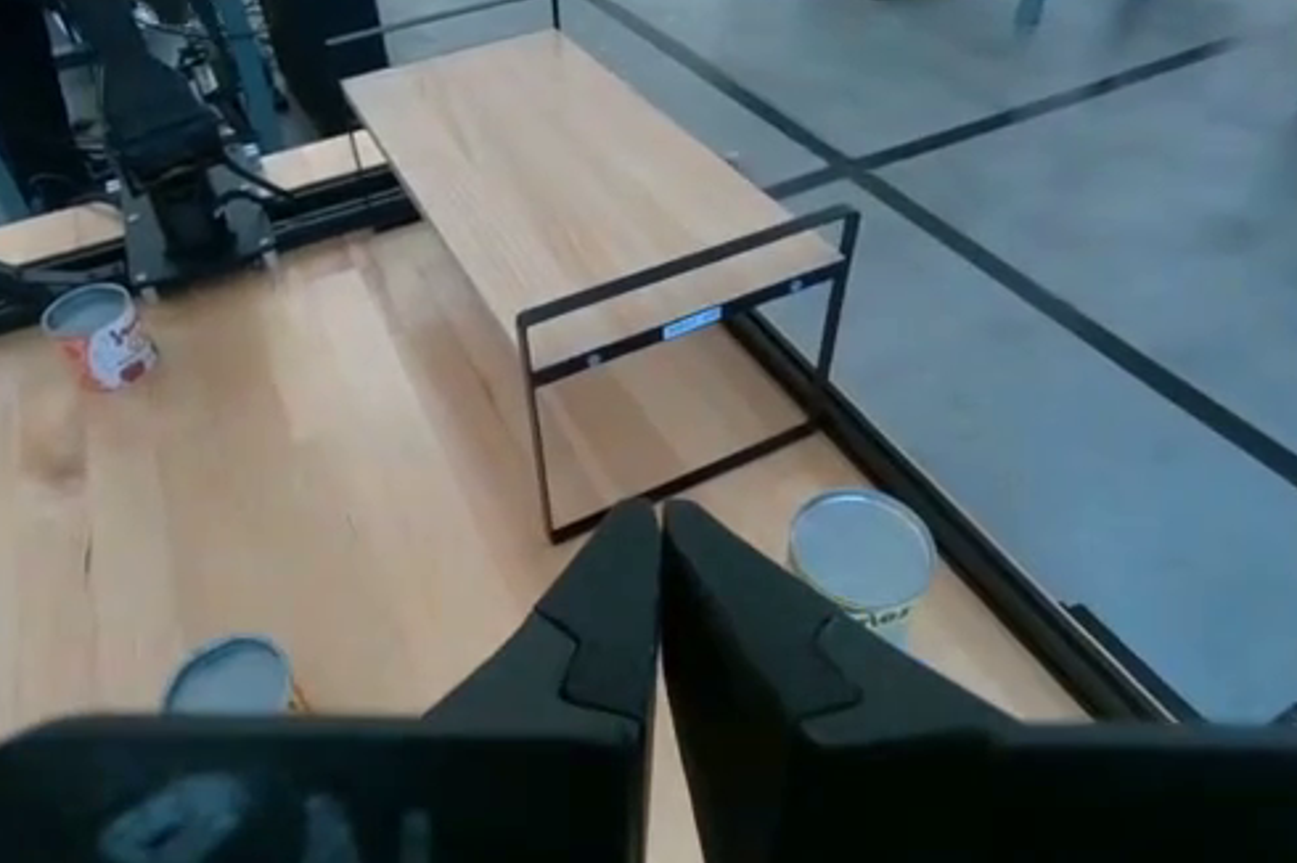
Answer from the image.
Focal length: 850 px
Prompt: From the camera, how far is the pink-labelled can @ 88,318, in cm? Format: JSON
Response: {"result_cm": 64.4}

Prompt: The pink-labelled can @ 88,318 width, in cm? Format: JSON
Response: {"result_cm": 6.0}

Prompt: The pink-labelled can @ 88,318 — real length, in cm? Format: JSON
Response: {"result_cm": 8.4}

